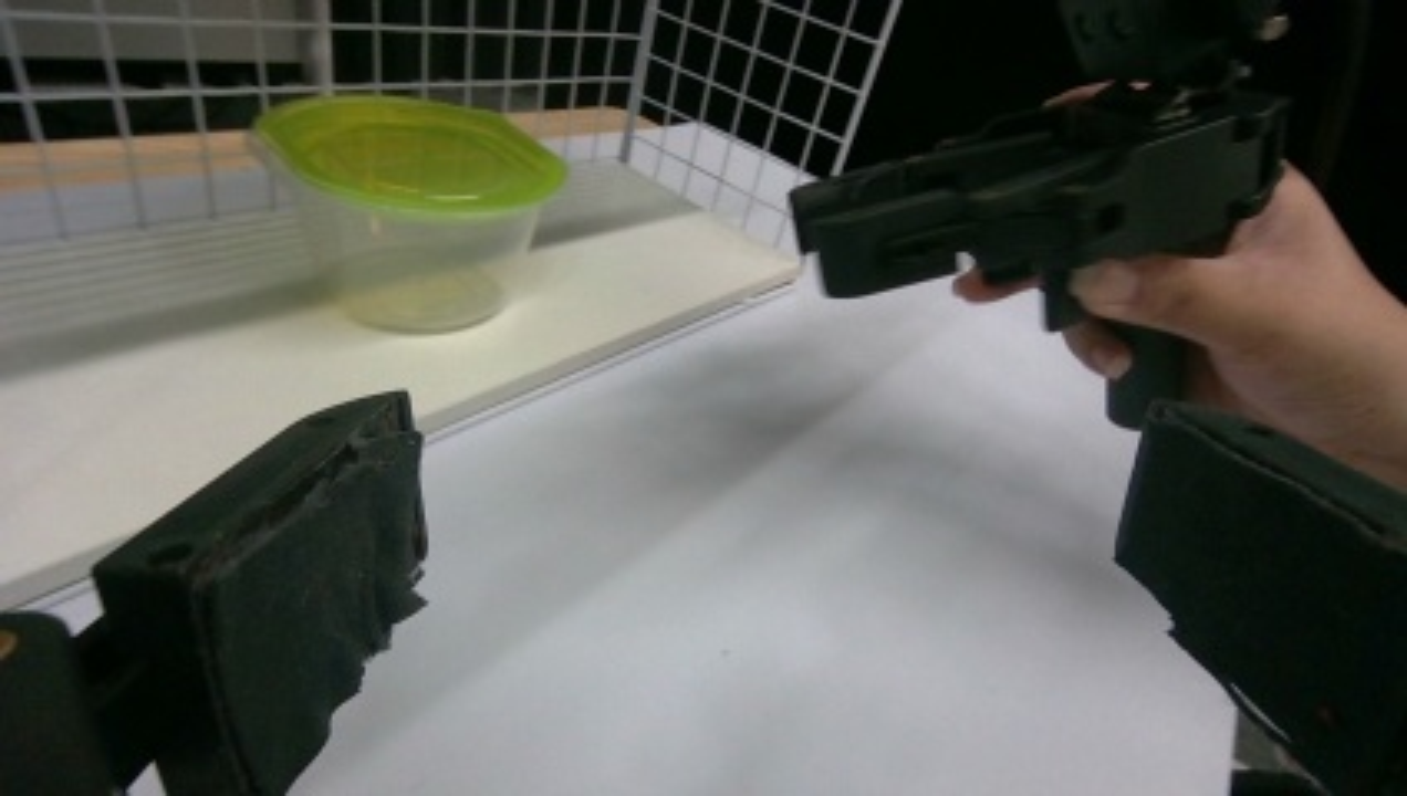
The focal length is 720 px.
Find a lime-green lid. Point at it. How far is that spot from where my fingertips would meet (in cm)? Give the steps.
Where the fingertips would meet: at (765, 446), depth ≈ 11.4 cm
Lime-green lid: at (413, 197), depth ≈ 23.8 cm
Forward = object depth - fingertip depth = 23.8 - 11.4 = 12.4 cm
Right of the fingertips ≈ -10.6 cm
Down from the fingertips ≈ -7.4 cm
Total distance = √(forward² + right² + down²) = √(12.4² + (-10.6)² + (-7.4)²) = 17.9 cm
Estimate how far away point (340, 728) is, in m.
0.17
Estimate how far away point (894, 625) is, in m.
0.25
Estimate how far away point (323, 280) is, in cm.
27.8
